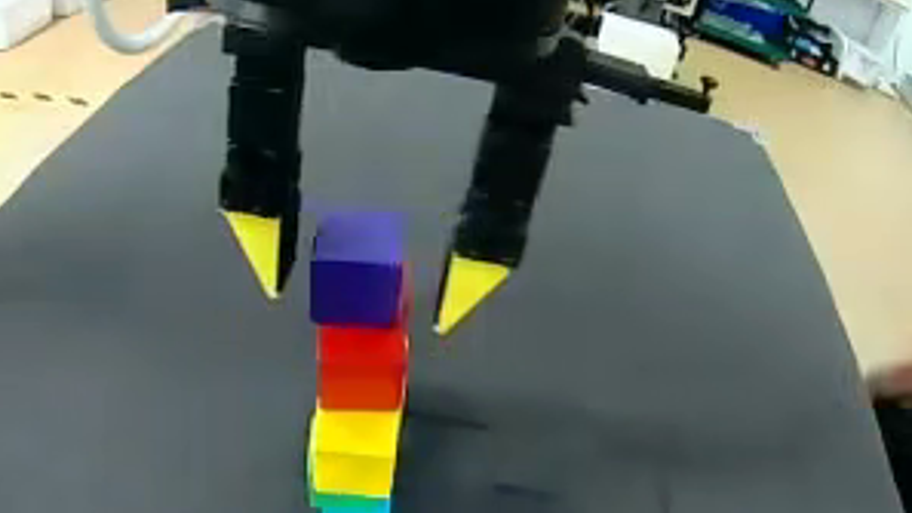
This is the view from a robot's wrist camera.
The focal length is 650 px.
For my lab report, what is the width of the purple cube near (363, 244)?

Approximately 3.0 cm

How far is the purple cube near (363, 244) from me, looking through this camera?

Approximately 21.1 cm

